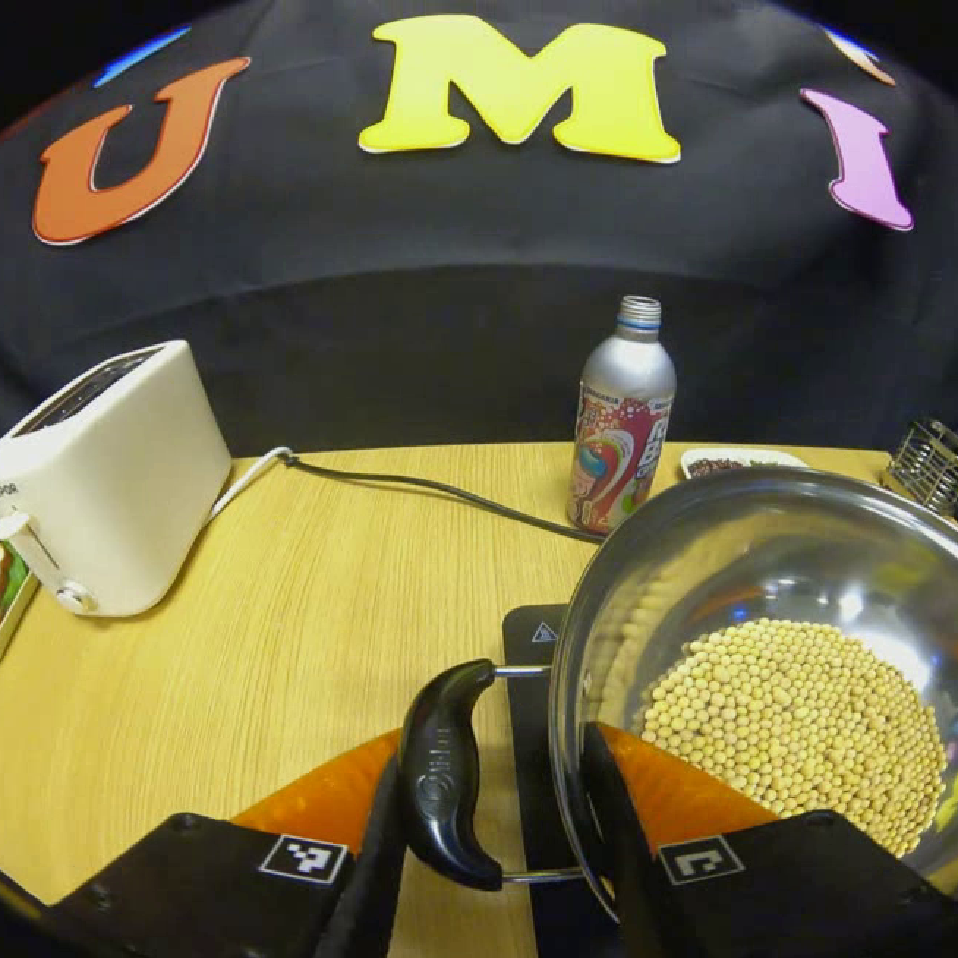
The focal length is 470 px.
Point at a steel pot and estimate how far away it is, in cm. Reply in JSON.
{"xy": [872, 586], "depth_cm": 20.2}
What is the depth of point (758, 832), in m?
0.067
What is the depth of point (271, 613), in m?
0.273
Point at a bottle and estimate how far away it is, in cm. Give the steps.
Location: (623, 425)
Edge pixels: (577, 410), (668, 421)
Apparent size = √((668 − 577)² + (421 − 410)²) = 92 px
True size ≈ 5.6 cm
Depth = focal length × true size / apparent size = 470 × 5.6 / 92 = 28.6 cm
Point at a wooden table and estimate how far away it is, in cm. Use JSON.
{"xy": [286, 645], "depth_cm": 25.5}
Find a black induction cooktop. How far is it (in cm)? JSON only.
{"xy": [531, 645], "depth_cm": 25.8}
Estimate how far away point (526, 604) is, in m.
0.292
